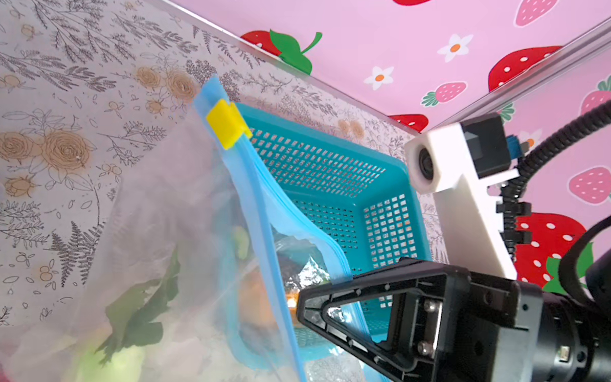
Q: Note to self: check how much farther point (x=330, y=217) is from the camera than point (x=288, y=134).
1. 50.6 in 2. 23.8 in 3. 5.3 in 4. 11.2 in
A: 3.
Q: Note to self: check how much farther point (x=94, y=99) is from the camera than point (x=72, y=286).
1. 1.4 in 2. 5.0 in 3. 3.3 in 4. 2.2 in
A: 3.
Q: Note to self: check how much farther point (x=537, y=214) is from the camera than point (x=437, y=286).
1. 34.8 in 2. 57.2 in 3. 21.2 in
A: 3.
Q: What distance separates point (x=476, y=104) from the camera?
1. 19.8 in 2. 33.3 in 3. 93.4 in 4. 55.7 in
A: 2.
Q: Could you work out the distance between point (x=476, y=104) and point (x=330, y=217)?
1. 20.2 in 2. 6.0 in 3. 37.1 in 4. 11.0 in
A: 1.
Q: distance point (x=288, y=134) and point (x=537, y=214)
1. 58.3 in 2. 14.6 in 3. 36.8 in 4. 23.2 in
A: 4.
